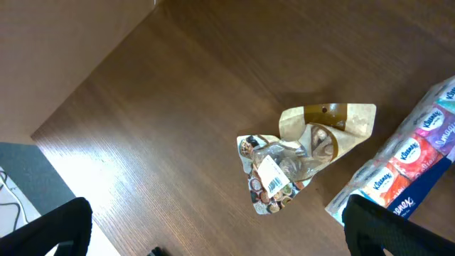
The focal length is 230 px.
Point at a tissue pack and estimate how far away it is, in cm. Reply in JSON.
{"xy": [405, 171], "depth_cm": 30.9}
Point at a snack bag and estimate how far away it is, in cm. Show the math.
Location: (298, 160)
Endpoints: (248, 179), (375, 108)
Size in the image = √((375 − 248)² + (179 − 108)²) = 145 px
Actual size ≈ 20.5 cm
Distance from the camera = focal length × actual size ÷ size in the image = 230 × 20.5 ÷ 145 = 32.5 cm
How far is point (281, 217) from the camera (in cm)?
37.8
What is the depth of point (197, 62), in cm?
45.3
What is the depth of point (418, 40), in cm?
39.8
